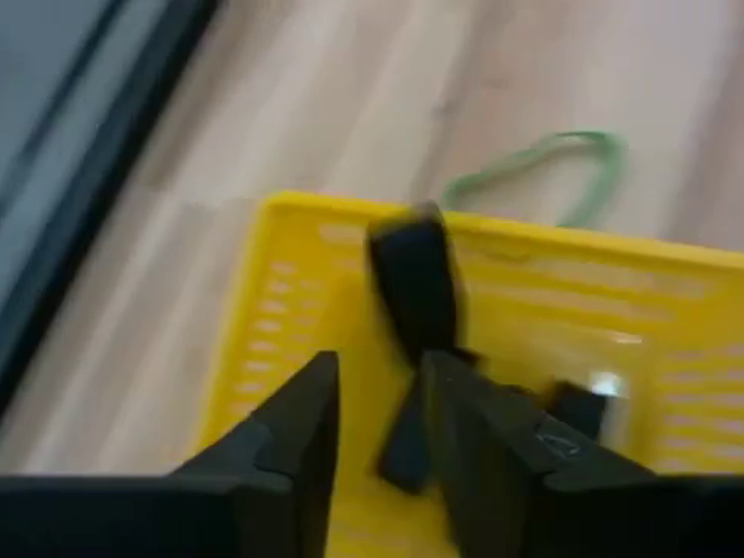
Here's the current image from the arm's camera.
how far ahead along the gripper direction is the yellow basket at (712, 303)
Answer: 3.8 centimeters
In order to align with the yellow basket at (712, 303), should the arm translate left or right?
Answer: Right
